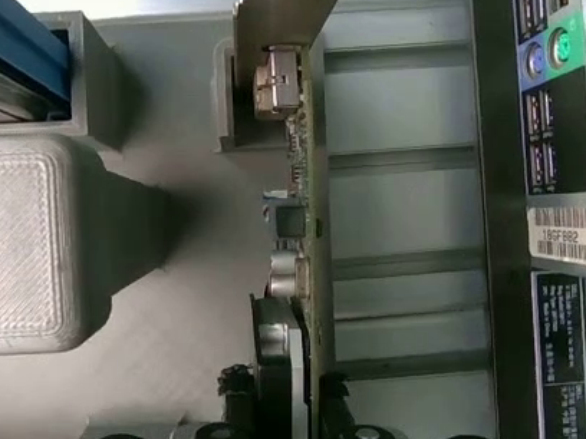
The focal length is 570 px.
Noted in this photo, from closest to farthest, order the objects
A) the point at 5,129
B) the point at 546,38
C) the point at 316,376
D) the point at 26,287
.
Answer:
1. the point at 26,287
2. the point at 316,376
3. the point at 5,129
4. the point at 546,38

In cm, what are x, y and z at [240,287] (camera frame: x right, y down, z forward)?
(-2.0, 2.5, 20.9)

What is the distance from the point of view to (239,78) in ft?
0.553

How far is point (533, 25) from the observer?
192mm

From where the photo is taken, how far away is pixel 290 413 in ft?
0.431

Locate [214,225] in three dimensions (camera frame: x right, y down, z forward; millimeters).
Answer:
(-29, 2, 208)

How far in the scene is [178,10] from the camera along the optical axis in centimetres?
21.1

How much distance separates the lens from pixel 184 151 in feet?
0.678

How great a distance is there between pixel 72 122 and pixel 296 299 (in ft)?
0.277

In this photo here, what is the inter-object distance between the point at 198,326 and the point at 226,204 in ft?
0.152

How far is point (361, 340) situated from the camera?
0.719 ft

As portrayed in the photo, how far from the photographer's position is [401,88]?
218 mm

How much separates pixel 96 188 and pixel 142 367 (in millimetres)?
143

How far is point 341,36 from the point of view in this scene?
217 mm

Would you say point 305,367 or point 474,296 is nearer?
point 305,367

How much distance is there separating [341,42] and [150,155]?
0.275ft

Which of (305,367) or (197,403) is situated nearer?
(305,367)

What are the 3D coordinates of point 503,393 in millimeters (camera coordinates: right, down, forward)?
(76, 63, 209)

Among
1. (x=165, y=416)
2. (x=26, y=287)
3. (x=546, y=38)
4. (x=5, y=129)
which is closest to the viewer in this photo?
(x=26, y=287)

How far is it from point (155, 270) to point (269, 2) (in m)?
0.130

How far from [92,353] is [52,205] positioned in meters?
0.152

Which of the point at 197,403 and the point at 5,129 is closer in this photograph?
the point at 5,129

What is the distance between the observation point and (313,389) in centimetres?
13.2
